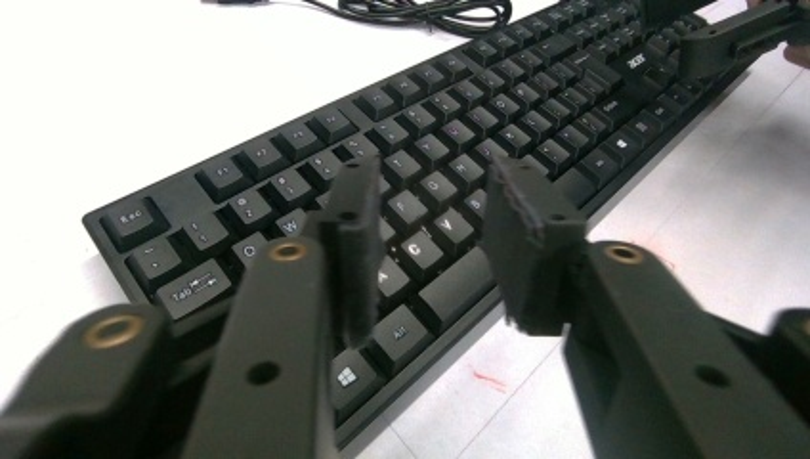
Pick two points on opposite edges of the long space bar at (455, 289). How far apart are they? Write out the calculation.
Physical size ≈ 1.7 cm
Endpoints: (442, 273), (470, 307)
Size in the image = √((470 - 442)² + (307 - 273)²) = 44 px
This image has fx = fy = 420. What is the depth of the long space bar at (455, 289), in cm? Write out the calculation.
Distance from the camera = focal length · physical size / size in the image = 420 · 1.7 / 44 = 16.2 cm
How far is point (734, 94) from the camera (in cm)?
30.5
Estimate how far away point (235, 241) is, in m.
0.16
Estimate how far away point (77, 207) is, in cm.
17.7
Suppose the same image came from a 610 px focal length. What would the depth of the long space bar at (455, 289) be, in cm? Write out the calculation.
Distance from the camera = focal length · physical size / size in the image = 610 · 1.7 / 44 = 23.6 cm
